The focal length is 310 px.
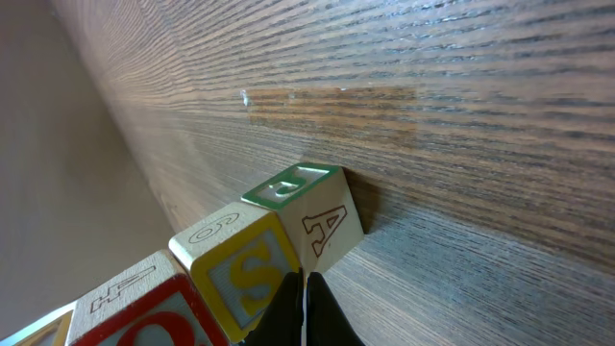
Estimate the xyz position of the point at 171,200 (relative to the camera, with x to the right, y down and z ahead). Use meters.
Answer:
(-0.230, 0.049, 0.539)

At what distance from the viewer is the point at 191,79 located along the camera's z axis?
18.7 cm

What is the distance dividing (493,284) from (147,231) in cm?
76.5

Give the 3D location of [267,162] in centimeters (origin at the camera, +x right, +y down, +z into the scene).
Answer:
(-1.9, -0.5, 16.0)

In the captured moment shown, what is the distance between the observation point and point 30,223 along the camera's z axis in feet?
1.987

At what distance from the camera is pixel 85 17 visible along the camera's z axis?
370 millimetres

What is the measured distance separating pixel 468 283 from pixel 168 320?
8.4cm

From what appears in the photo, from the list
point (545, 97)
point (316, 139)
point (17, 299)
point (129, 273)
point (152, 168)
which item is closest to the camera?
point (545, 97)

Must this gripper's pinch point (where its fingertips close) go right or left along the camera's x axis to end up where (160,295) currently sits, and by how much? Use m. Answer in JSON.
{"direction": "left", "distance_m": 0.036}

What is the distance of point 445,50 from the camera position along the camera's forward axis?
0.210 feet

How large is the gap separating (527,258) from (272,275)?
6.7 cm

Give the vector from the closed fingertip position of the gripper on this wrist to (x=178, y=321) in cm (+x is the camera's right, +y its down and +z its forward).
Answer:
(-3.3, 0.4, -1.4)

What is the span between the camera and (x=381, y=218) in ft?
0.354

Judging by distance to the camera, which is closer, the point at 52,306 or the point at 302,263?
the point at 302,263

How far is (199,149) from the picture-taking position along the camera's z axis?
24.9cm

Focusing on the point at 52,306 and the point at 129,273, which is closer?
the point at 129,273

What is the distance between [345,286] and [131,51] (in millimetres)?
263

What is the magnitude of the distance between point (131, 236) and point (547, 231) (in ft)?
2.582

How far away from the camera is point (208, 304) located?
0.084 meters

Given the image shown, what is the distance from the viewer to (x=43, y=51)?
0.588 m

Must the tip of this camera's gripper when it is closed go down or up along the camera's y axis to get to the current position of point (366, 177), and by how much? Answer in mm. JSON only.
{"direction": "up", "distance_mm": 33}

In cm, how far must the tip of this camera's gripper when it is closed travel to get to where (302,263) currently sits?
0.8

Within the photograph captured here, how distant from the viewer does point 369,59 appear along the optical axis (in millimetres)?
80

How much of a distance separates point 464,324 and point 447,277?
0.064 ft

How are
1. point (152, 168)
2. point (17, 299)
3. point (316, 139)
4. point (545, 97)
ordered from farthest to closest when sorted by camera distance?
point (17, 299) → point (152, 168) → point (316, 139) → point (545, 97)

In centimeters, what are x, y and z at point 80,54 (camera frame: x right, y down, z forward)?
(-42.7, -22.4, 58.7)

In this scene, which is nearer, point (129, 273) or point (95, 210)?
point (129, 273)
